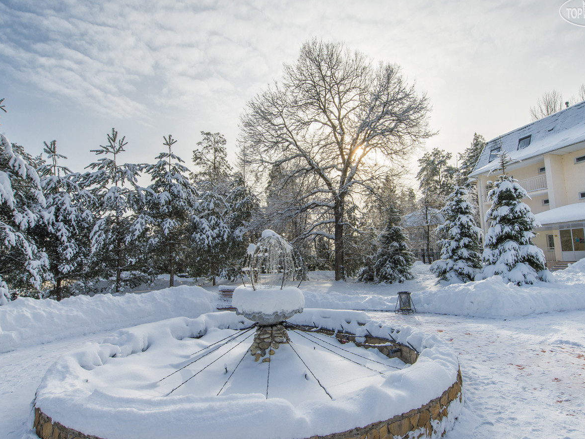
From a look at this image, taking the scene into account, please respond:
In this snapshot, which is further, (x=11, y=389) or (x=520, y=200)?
(x=520, y=200)

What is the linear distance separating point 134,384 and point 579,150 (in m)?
24.3

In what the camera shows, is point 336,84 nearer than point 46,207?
No

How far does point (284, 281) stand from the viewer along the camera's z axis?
516cm

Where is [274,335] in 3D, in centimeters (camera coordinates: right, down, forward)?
(-26, 180, 491)

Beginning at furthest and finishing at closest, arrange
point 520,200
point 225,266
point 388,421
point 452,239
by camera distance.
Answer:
1. point 225,266
2. point 452,239
3. point 520,200
4. point 388,421

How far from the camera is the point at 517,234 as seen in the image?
11.4 meters

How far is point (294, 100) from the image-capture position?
16.9 meters

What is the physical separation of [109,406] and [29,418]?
143 centimetres

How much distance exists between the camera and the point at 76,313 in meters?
8.48

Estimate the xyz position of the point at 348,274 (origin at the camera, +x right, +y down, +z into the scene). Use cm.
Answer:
(349, 337, 1911)

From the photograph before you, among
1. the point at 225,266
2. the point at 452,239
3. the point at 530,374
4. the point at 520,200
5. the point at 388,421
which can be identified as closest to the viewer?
the point at 388,421

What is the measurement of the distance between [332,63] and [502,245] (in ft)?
39.8

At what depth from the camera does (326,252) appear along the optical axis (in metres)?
21.3

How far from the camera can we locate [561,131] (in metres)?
18.9

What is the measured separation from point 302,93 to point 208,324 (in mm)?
13951

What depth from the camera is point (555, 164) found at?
18359 millimetres

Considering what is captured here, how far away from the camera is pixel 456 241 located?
15354 millimetres

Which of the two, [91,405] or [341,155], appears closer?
[91,405]

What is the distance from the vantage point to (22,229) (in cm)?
1195

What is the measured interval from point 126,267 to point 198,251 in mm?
3519

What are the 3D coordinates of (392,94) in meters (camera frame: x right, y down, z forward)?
(5.17, -6.36, 15.91)

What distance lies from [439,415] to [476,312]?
631cm
